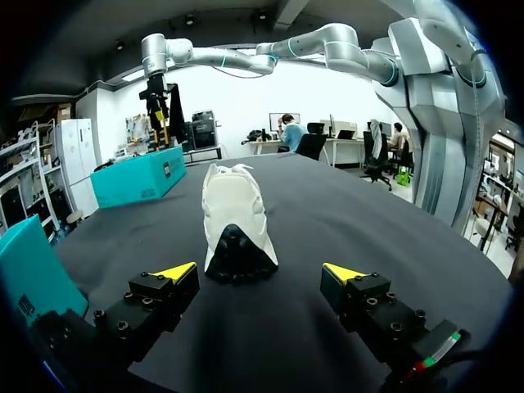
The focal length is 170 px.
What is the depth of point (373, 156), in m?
2.242
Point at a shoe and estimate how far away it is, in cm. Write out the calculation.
Position in the image: (241, 255)
Endpoints: (204, 224), (266, 222)
Apparent size = √((266 - 204)² + (224 - 222)²) = 62 px
Actual size ≈ 6.5 cm
Depth = focal length · actual size / apparent size = 170 · 6.5 / 62 = 17.8 cm
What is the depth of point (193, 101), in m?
2.654
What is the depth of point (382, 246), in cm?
20.7
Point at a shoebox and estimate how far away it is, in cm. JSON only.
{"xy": [142, 178], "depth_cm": 43.9}
